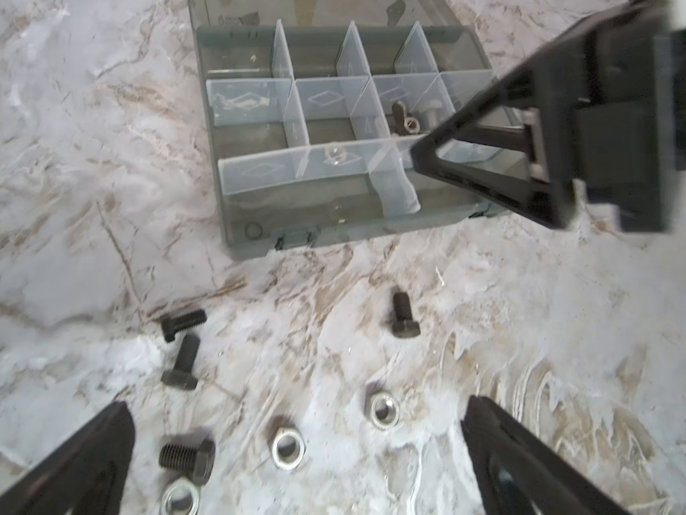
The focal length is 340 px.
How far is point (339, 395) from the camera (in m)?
0.265
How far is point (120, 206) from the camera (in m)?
0.282
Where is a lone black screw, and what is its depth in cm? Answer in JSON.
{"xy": [404, 313], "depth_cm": 28.4}
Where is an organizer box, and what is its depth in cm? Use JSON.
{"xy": [268, 245], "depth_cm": 24.6}
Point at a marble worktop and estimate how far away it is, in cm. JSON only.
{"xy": [33, 120], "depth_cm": 29.3}
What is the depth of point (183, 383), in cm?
22.9
